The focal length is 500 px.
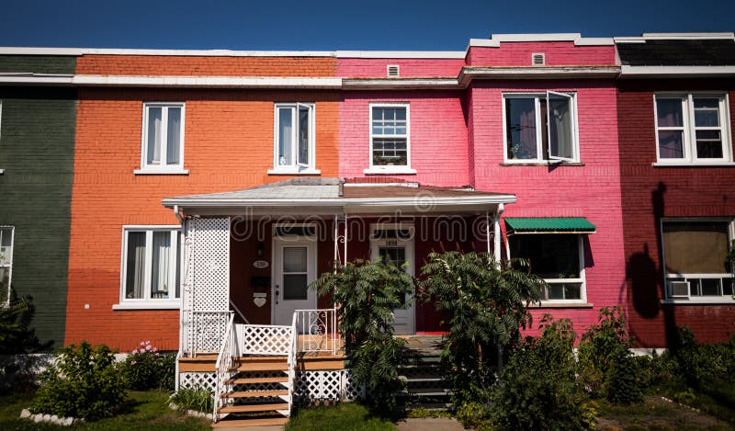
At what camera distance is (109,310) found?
11094 mm

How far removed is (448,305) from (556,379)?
6.32 feet

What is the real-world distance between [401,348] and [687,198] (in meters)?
7.41

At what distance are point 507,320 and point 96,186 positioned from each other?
9.42 metres

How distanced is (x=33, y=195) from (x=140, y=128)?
2749 mm

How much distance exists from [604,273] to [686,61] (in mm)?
5303

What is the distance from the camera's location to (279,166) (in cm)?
1192

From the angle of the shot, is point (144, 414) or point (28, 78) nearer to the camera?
point (144, 414)

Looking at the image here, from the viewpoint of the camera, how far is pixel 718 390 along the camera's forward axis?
9047mm

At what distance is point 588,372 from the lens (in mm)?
9203

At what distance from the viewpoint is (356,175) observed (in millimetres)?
11977

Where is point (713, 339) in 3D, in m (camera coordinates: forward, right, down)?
(10.82, 7.51, 2.69)

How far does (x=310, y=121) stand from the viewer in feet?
39.7

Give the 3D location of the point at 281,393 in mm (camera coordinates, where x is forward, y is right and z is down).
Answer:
(8164, -1408, 2921)

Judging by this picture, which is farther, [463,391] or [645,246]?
[645,246]

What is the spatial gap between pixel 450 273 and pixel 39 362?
29.3 feet

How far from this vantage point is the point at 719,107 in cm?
1164

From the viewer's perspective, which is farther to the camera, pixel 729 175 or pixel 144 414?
pixel 729 175

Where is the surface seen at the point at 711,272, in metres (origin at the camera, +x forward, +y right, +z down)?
(11.07, 7.64, 1.27)

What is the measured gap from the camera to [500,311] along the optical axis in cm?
853

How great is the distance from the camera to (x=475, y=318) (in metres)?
8.11
